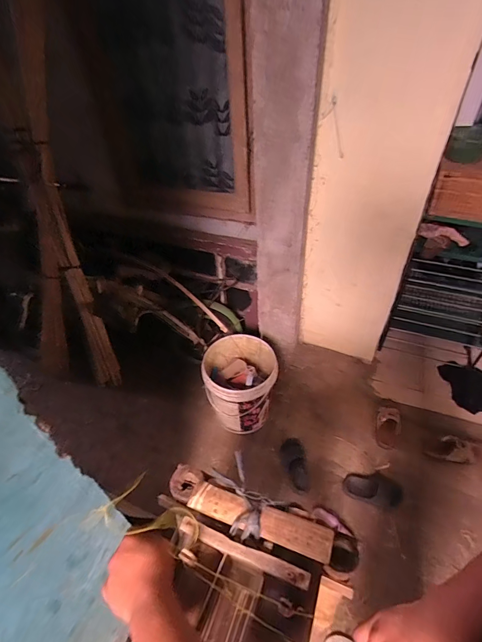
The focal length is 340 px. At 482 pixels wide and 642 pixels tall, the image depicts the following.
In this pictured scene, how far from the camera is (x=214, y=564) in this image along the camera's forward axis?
1.566ft

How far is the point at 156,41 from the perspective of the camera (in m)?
1.194

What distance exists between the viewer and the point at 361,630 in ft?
1.448

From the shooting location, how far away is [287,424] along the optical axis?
1644 millimetres

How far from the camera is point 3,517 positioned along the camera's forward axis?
0.464 meters

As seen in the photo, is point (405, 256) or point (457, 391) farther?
point (457, 391)

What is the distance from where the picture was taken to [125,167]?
1.523 meters

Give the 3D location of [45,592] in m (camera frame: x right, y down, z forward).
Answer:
(-0.338, 0.469, 0.593)

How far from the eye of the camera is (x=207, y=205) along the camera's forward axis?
4.888ft

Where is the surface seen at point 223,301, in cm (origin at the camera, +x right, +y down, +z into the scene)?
(-8.6, -9.8, 169.7)

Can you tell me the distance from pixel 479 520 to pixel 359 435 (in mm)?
514

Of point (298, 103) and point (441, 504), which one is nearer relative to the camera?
point (298, 103)

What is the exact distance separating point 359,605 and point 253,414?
0.721 m

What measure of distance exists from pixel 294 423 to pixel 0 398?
1.394 m

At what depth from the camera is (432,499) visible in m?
1.365

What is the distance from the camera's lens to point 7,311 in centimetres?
180.0

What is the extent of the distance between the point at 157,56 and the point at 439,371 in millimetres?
1883

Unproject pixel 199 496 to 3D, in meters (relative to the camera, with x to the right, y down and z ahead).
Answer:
(-0.064, 0.273, 0.533)

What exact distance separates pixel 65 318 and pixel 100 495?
50.91 inches

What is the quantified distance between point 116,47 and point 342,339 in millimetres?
1547

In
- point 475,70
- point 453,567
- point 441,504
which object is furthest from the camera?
point 475,70

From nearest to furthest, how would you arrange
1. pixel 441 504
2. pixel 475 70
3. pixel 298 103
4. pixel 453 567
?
pixel 298 103
pixel 453 567
pixel 441 504
pixel 475 70
